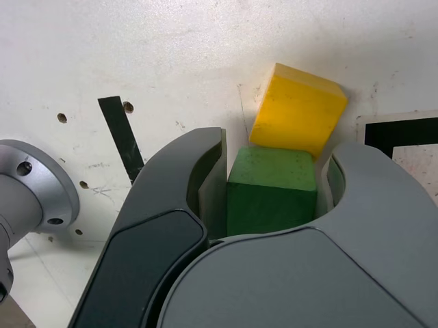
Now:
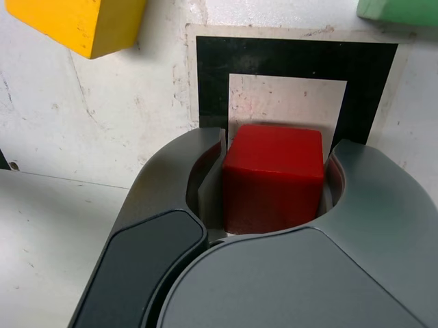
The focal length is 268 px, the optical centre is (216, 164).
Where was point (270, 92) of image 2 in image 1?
[431, 156]
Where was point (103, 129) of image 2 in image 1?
hidden
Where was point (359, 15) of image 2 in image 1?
out of view
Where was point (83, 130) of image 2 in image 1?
hidden
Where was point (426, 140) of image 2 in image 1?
out of view
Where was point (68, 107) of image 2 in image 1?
hidden
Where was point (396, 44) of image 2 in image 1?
out of view
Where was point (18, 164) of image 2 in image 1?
hidden
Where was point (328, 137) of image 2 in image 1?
out of view
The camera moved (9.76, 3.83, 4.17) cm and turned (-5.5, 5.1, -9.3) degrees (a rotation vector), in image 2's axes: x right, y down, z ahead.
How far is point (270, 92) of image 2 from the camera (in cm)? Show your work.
Match in image 1: (431, 156)
Lens distortion: small
With the camera's turn undone = (431, 156) rotated by (5.5, -5.1, 9.3) degrees = (395, 163)
Shift in x = 395 - 270 = 125 px
Pixels from centre = 395 - 216 = 179 px
Depth = (focal length * move right - pixels from centre * move ahead) / shift = (268 * 9.76 - 179 * 4.17) / 125 = (2615.68 - 746.43) / 125 = 1869.25 / 125 = 15.0 cm
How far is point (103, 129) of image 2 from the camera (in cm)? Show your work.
Match in image 1: hidden, so can't triangulate
Estimated depth ≈ 18.3 cm
